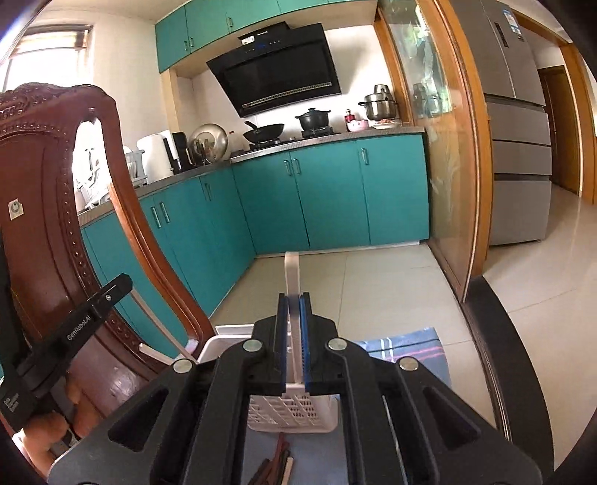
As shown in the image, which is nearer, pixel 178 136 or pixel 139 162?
pixel 139 162

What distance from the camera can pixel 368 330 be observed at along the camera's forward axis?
92.7cm

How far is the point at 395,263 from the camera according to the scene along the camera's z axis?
1.330 metres

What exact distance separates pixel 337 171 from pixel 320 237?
0.477 meters

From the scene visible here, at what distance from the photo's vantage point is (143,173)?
86.2 cm

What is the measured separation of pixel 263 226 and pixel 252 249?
19.4 centimetres

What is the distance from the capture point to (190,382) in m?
0.061

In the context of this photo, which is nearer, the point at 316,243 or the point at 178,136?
the point at 178,136

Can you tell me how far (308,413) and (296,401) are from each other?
0.037m

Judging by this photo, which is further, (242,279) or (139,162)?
(242,279)

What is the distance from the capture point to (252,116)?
1.729 meters

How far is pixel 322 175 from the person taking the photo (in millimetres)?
1386

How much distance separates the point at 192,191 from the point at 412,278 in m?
1.280

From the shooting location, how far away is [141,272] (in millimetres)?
750

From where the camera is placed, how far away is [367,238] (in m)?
1.508

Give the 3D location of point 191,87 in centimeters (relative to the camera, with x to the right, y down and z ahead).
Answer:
(-99.3, -148.3, 166.8)

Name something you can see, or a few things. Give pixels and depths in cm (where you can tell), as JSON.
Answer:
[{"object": "blue striped cloth", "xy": [407, 347], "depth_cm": 32.0}, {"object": "white flat utensil handle", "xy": [292, 276], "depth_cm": 12.7}, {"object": "white perforated basket", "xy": [291, 414], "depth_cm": 21.3}, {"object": "grey fridge", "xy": [519, 149]}]

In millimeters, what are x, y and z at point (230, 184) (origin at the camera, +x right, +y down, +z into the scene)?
(-434, -389, 1464)
